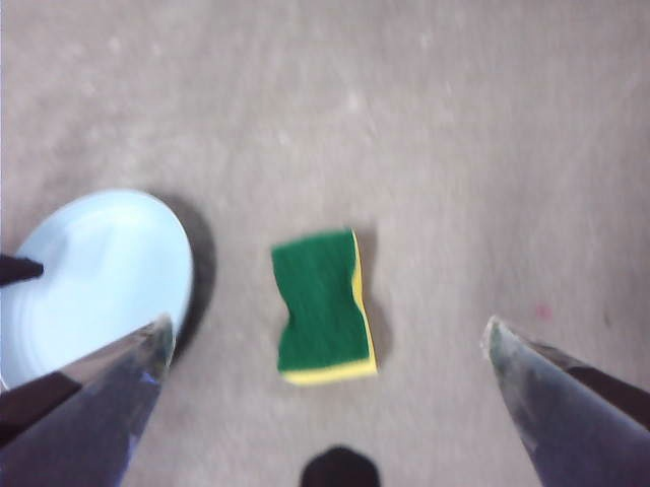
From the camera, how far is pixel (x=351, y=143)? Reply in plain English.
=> The camera is separated from pixel (x=351, y=143) by 41.4 centimetres.
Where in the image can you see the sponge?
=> (x=323, y=305)
